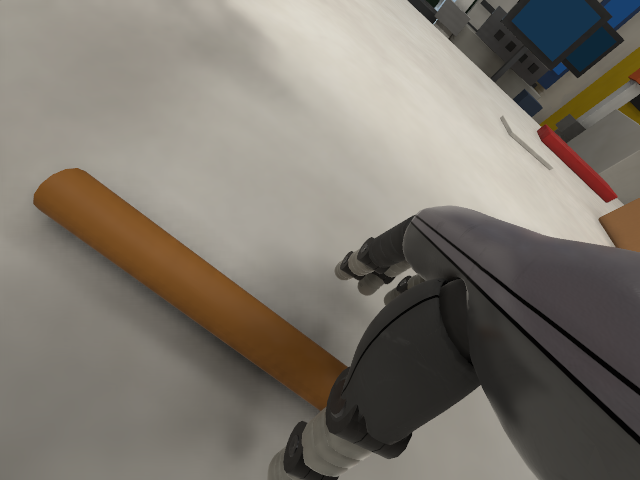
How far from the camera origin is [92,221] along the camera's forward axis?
0.482 ft

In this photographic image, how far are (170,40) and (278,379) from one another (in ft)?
1.17

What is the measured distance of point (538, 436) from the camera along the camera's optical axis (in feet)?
0.15

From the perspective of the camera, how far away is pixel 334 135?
0.39 meters

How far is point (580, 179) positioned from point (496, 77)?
1.09m

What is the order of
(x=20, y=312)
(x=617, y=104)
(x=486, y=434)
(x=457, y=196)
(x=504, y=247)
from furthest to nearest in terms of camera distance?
1. (x=617, y=104)
2. (x=457, y=196)
3. (x=486, y=434)
4. (x=20, y=312)
5. (x=504, y=247)

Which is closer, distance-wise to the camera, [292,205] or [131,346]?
[131,346]

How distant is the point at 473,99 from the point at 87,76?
134.5 centimetres

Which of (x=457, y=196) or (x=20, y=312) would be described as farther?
(x=457, y=196)

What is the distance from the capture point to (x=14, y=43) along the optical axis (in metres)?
0.21

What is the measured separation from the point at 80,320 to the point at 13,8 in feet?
0.87

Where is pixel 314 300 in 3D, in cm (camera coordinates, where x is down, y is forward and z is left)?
(4.7, 22.6, 0.4)

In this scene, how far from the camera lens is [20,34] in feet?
0.71

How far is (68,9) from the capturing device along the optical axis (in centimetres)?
25.6

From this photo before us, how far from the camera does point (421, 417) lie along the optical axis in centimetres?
7.6

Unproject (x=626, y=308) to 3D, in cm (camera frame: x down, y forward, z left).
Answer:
(1.0, 4.2, -4.5)

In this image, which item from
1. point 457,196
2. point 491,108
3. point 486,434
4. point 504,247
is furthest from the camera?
point 491,108

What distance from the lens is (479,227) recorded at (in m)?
0.08

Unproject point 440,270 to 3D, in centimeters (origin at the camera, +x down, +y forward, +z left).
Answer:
(0.9, 8.5, -3.6)

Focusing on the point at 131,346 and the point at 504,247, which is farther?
the point at 131,346

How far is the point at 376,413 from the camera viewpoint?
3.13 inches

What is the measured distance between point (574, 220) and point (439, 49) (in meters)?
1.11

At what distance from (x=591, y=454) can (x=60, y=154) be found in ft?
0.86
